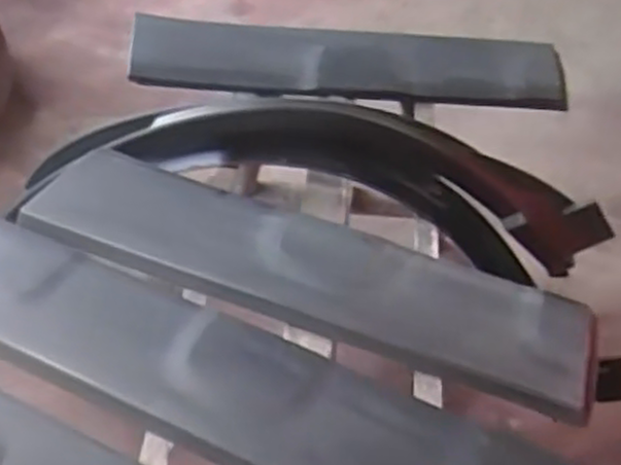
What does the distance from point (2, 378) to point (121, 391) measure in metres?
0.10

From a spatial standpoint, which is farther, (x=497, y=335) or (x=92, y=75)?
(x=92, y=75)

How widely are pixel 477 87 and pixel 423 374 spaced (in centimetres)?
44.9

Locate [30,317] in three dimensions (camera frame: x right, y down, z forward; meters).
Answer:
(-0.265, 0.081, 0.743)

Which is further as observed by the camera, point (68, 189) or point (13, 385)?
point (68, 189)

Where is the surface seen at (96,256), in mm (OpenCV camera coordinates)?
(-217, 25, 793)

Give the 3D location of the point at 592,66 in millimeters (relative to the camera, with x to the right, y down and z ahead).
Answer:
(599, -353, 1622)

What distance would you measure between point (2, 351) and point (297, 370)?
270 millimetres

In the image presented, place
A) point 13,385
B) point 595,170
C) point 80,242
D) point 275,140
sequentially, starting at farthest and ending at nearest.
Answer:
point 595,170, point 275,140, point 80,242, point 13,385

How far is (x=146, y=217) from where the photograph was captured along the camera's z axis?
836 mm

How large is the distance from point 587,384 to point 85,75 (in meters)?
1.35

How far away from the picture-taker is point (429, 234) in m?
0.87

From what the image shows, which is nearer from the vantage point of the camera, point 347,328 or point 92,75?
point 347,328

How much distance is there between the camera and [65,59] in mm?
1761

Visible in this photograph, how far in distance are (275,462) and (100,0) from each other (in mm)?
1456

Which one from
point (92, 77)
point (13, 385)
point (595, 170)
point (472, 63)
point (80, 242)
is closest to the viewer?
point (13, 385)

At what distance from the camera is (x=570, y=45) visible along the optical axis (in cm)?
163.3

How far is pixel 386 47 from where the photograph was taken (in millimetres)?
1055

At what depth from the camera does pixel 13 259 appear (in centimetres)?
78.2

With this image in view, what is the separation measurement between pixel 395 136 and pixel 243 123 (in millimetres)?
173

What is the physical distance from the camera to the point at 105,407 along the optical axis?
69.1 cm

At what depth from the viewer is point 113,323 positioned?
0.74 metres

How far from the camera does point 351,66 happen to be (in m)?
1.04
